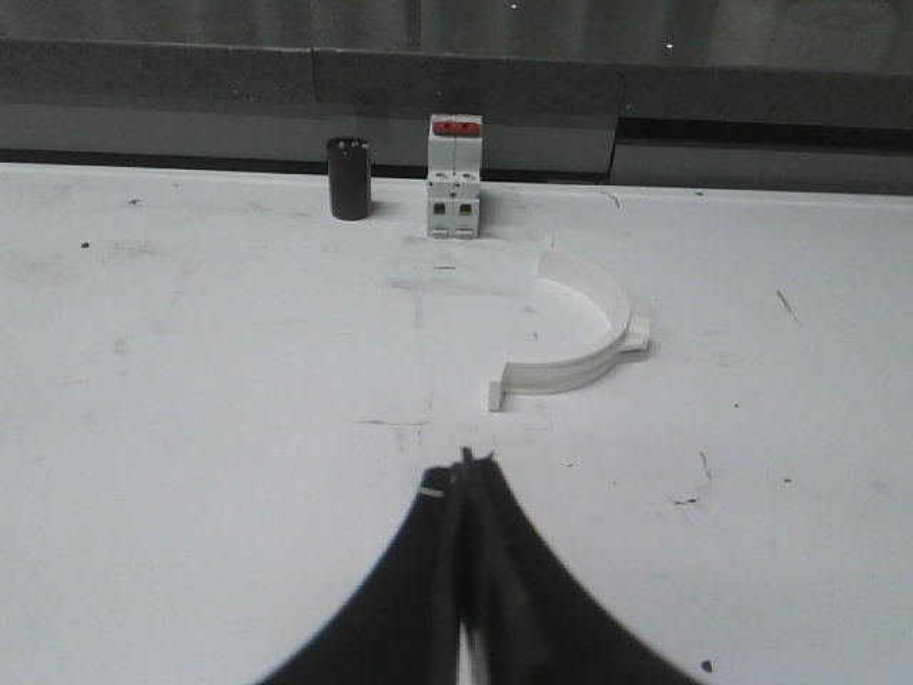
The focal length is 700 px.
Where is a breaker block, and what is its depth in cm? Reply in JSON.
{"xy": [454, 177], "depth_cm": 46.5}
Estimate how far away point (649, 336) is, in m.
0.40
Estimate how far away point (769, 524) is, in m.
0.30
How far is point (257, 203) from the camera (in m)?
0.52
